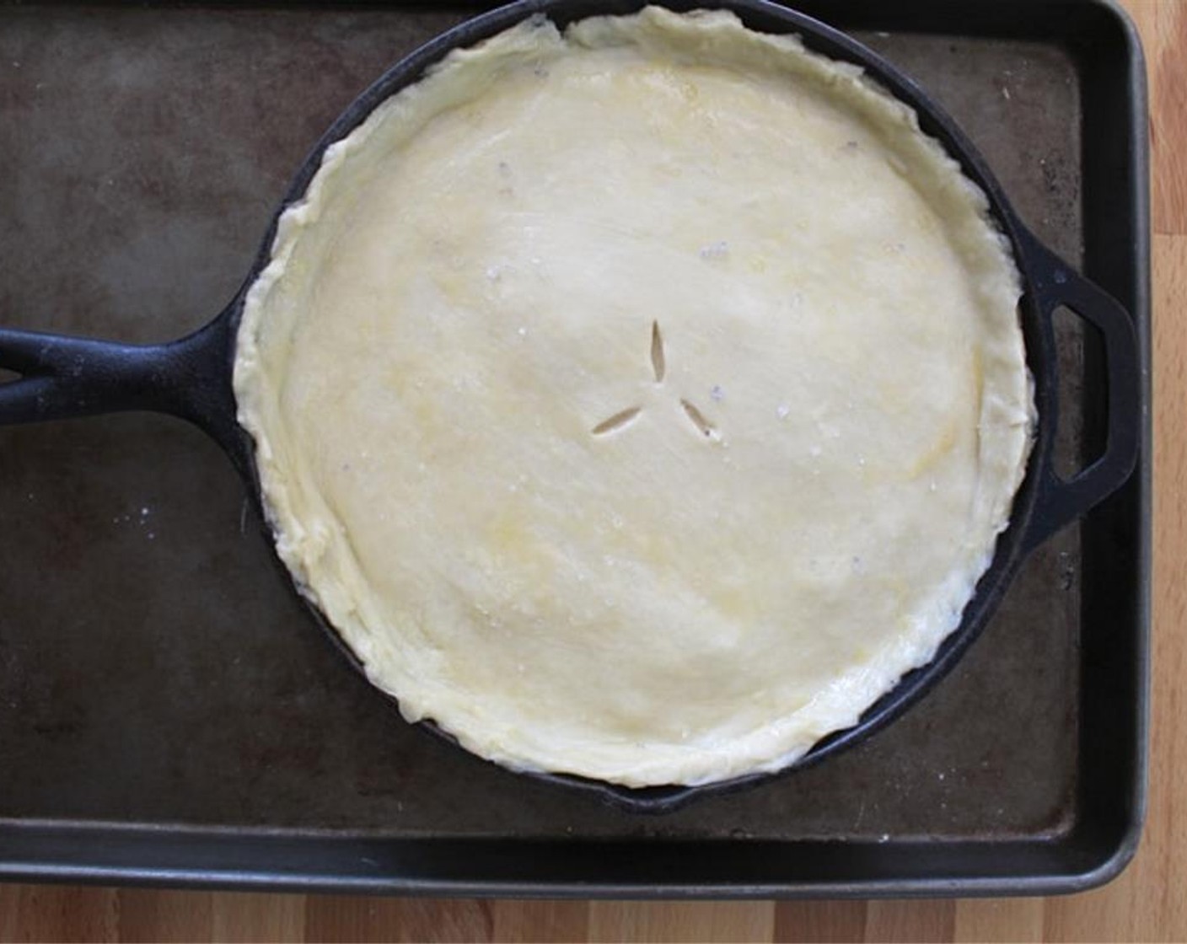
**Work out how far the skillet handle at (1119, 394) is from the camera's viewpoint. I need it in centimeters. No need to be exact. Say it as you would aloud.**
sixty-nine centimetres

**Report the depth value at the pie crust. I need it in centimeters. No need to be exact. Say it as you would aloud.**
sixty-eight centimetres

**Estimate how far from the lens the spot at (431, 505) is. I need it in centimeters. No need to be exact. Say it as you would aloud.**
sixty-nine centimetres

